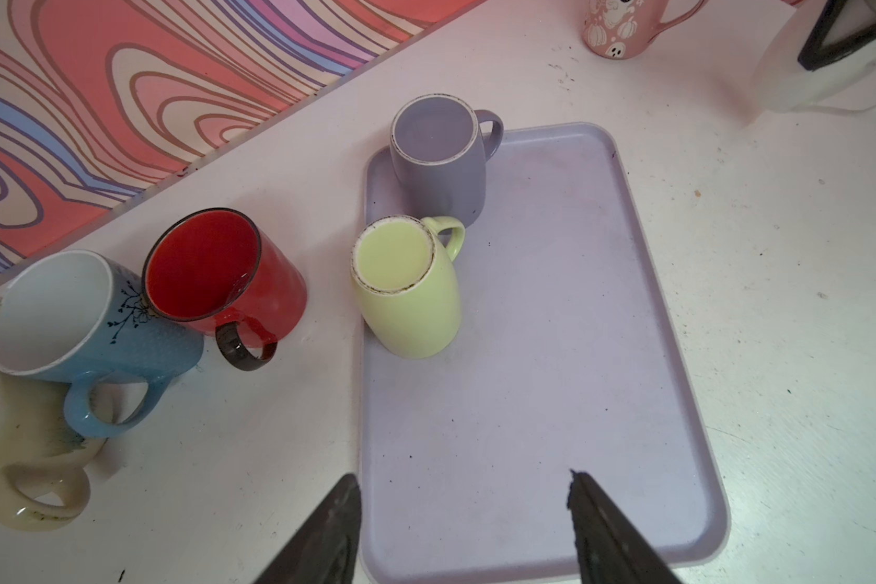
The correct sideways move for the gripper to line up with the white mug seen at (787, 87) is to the right.
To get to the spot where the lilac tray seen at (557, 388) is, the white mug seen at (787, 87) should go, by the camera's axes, 21 cm left, 25 cm down and 2 cm back.
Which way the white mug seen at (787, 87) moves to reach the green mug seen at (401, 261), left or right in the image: left.
